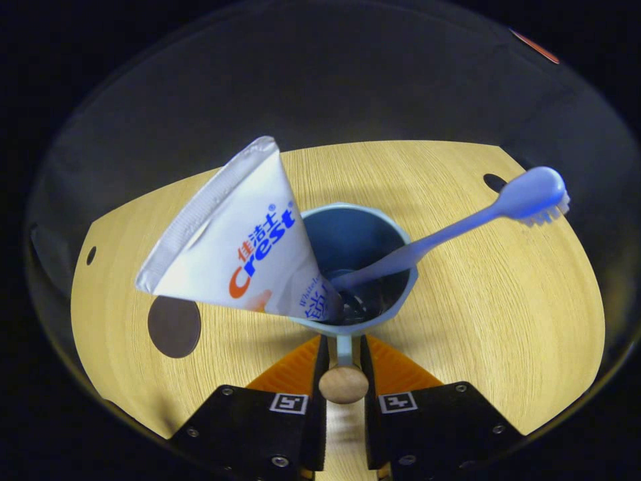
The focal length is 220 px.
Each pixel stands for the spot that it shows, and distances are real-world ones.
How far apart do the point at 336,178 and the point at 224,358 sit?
11.80 inches

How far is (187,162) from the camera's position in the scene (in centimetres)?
33.1

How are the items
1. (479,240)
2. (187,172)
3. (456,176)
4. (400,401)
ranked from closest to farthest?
(400,401), (479,240), (456,176), (187,172)

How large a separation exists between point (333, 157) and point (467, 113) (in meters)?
0.282

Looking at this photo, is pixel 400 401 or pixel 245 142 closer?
pixel 400 401

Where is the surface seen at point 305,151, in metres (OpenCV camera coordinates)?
(-0.030, -0.180, 0.357)

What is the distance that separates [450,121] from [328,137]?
0.234 metres

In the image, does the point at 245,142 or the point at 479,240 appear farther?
the point at 245,142

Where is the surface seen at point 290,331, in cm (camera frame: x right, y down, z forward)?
(-3.0, 9.7, 18.5)

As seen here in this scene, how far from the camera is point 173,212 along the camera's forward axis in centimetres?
31.7

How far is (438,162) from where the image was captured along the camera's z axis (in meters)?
0.311

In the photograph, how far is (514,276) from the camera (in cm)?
17.8

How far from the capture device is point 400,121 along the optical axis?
0.300 m

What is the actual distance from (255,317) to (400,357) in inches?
5.72

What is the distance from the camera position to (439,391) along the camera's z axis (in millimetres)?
60

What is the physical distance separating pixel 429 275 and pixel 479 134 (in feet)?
1.259

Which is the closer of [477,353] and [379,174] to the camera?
[477,353]

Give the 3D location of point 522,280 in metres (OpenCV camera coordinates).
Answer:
(0.249, 0.054, 0.173)

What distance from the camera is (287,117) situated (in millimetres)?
284

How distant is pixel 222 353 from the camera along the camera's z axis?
0.173m

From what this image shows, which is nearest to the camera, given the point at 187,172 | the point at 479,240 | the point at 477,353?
the point at 477,353

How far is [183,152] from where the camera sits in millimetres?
304

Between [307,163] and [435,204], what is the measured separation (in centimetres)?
21.4
